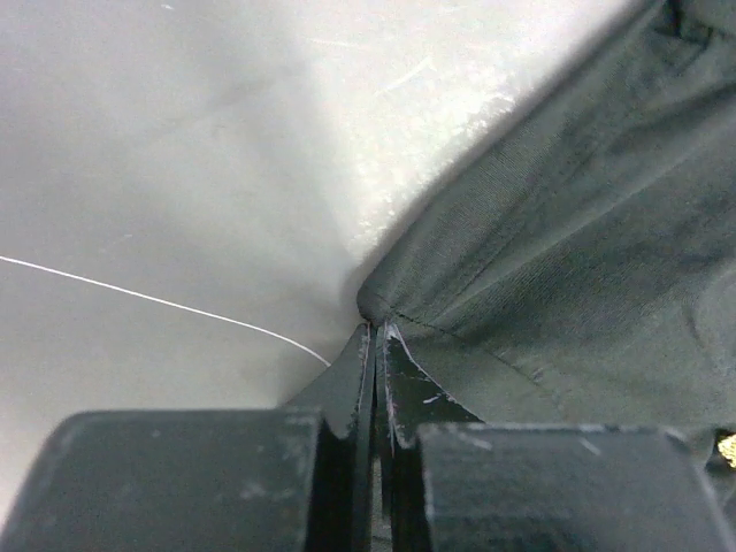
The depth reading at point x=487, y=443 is 3.3 cm.
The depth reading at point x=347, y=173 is 13.4 cm.
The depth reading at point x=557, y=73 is 13.7 cm.
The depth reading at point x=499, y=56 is 13.2 cm.
